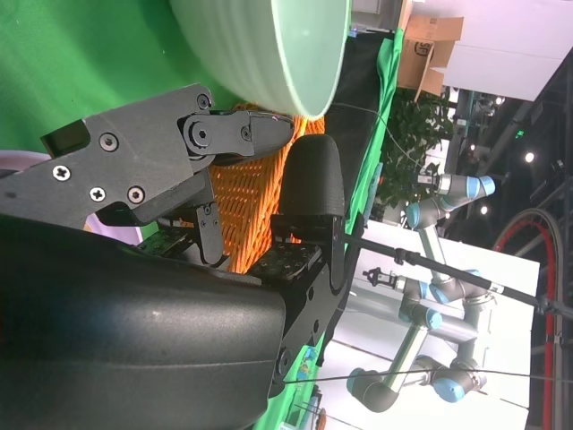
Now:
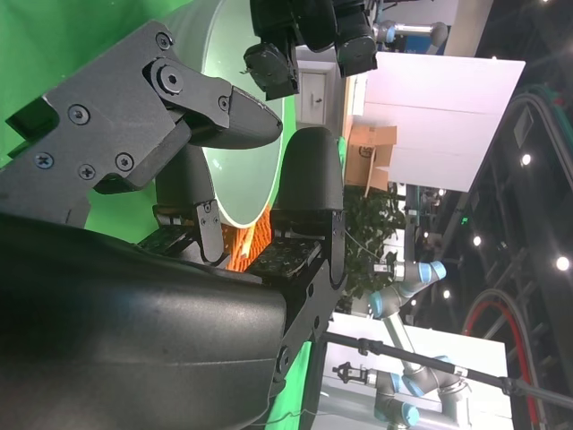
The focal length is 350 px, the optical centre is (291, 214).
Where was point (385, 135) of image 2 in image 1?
[448, 29]
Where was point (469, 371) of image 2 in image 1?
[505, 288]
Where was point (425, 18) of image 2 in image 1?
out of view
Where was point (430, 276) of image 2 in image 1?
[477, 191]
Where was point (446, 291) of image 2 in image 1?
[484, 207]
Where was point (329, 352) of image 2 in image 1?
[361, 257]
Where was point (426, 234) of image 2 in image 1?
[473, 146]
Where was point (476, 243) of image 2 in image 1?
[528, 159]
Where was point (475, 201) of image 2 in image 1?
[537, 112]
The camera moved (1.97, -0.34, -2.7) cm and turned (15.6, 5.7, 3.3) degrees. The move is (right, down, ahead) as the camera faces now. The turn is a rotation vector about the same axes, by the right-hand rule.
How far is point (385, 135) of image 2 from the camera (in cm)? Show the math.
In image 1: (448, 29)
Lens distortion: small
Without the rotation = (448, 29) rotated by (-15.6, -5.7, -3.3) degrees = (388, 136)
Shift in x = 388 - 385 = 3 px, too small to triangulate
Depth by eye ≈ 230.4 cm
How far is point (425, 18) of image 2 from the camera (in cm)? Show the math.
In image 1: out of view, so can't triangulate
Depth by eye ≈ 440.3 cm
